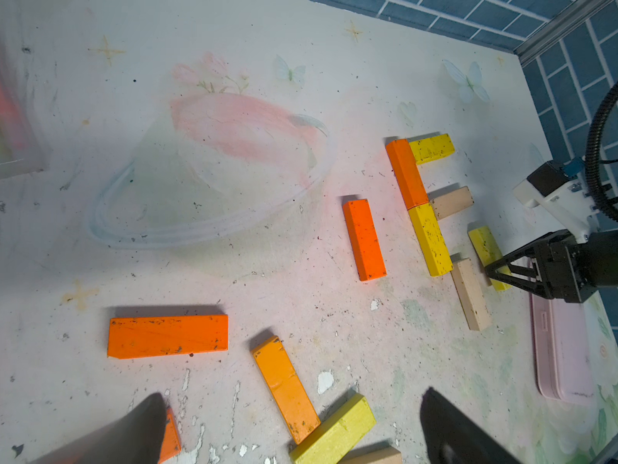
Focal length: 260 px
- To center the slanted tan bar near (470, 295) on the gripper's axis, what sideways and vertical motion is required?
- Move the gripper 23.8 cm right and 12.5 cm down.
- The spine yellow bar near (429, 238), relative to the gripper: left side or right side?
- Right, that's it.
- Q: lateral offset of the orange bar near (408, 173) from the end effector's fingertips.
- Close to 15.2 cm right.
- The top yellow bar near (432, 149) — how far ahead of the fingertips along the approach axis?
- 32.9 cm from the fingertips.
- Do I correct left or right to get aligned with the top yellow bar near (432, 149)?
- Right, I think.
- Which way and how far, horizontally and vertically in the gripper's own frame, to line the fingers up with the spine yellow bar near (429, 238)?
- Move 17.7 cm right and 5.6 cm down.
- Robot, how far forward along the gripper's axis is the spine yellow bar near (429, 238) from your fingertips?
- 24.3 cm along the approach axis.
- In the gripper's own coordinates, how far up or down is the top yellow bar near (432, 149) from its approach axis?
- The up/down offset of the top yellow bar near (432, 149) from the tool axis, in gripper coordinates, is 3.6 cm up.
